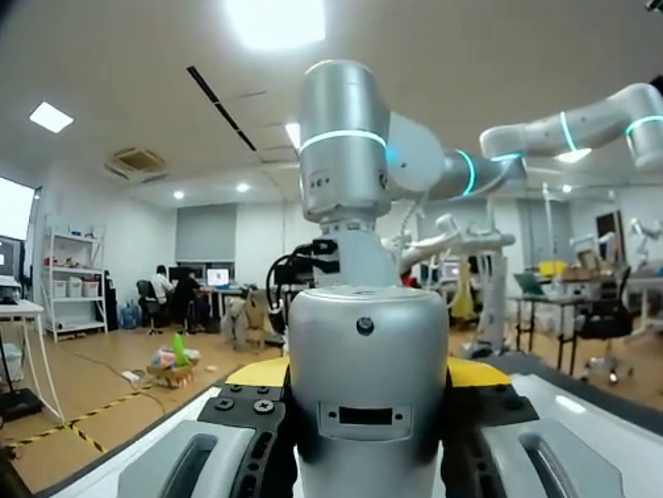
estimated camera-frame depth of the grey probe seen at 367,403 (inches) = 3
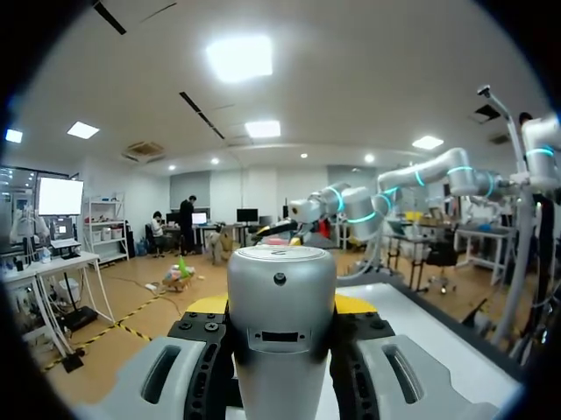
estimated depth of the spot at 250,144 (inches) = 151
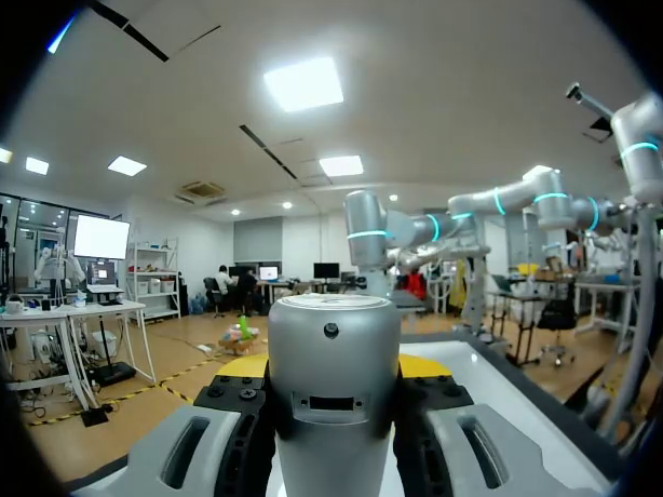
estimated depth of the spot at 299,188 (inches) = 167
